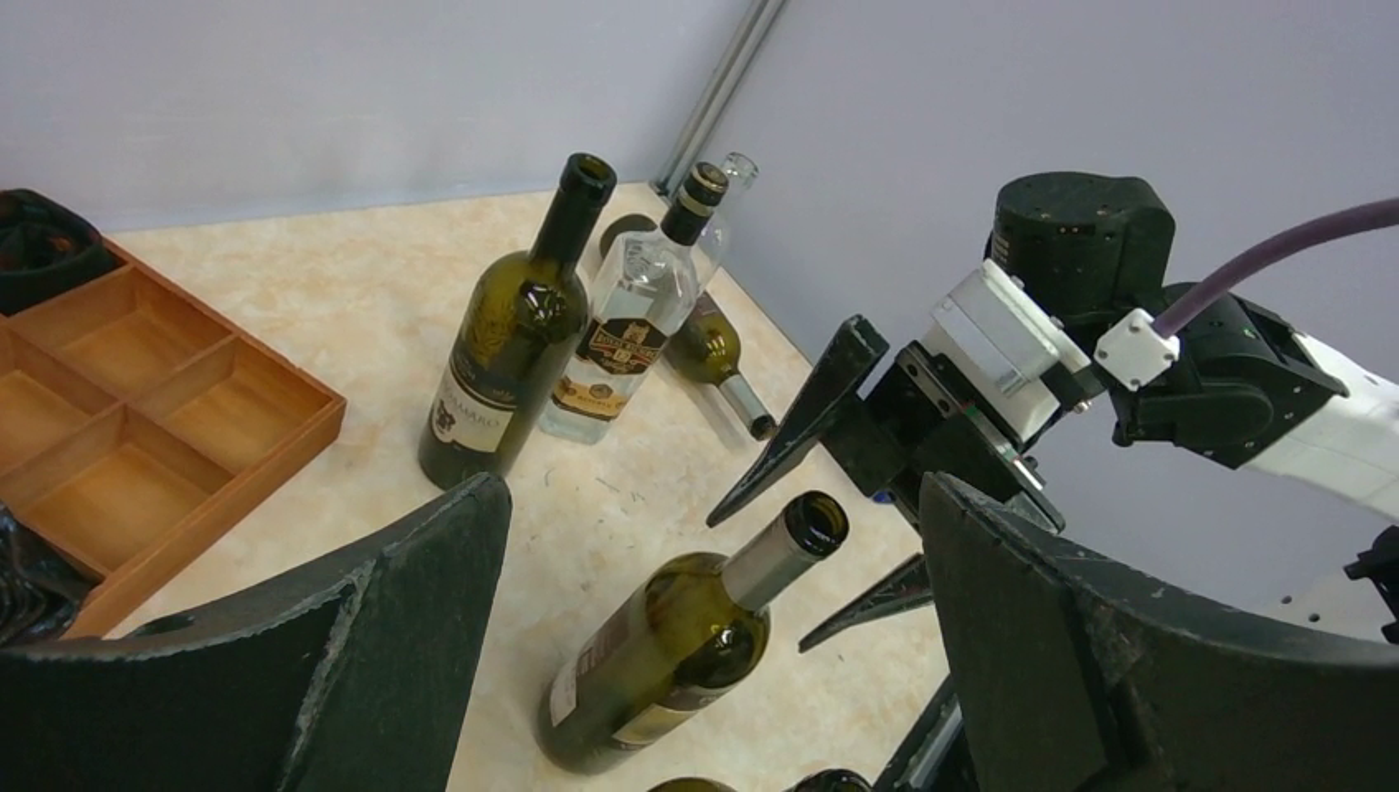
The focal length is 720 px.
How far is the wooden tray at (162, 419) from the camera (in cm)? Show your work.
Physical size ≈ 19.0 cm
Edge pixels: (28, 309), (218, 535)
Apparent size = √((218 - 28)² + (535 - 309)²) = 295 px
Depth = focal length · physical size / apparent size = 720 · 19.0 / 295 = 46.4 cm
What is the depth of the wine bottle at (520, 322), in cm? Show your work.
Physical size ≈ 7.0 cm
Edge pixels: (470, 304), (577, 344)
Apparent size = √((577 - 470)² + (344 - 304)²) = 114 px
Depth = focal length · physical size / apparent size = 720 · 7.0 / 114 = 44.2 cm
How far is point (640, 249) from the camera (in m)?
0.53
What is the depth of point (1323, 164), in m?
0.62
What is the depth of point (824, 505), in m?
0.32
